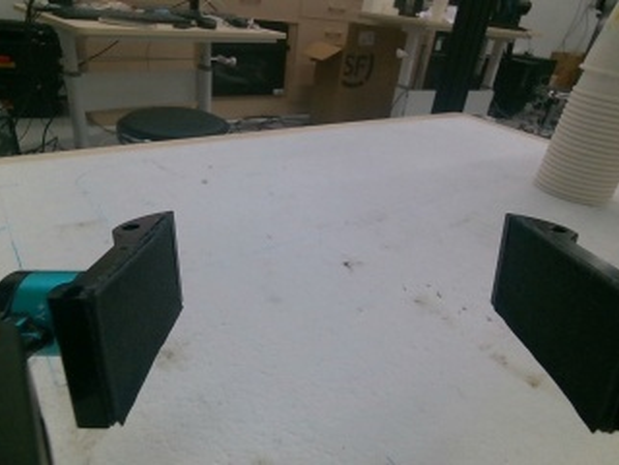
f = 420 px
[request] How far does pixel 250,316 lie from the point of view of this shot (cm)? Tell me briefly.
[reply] That's 21.7 centimeters.
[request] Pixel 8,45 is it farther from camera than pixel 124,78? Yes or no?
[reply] Yes.
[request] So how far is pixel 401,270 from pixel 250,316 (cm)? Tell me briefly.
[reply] roughly 10.8 centimeters
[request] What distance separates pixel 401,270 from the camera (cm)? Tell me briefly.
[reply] Looks like 27.4 centimeters.
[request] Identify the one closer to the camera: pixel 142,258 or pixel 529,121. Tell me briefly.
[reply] Pixel 142,258 is nearer.
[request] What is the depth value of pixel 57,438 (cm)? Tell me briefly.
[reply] Approximately 14.8 centimeters.
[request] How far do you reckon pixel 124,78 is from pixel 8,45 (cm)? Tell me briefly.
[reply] It comes to 90.0 centimeters.
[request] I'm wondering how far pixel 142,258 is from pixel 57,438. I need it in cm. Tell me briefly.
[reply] They're about 11.4 centimeters apart.
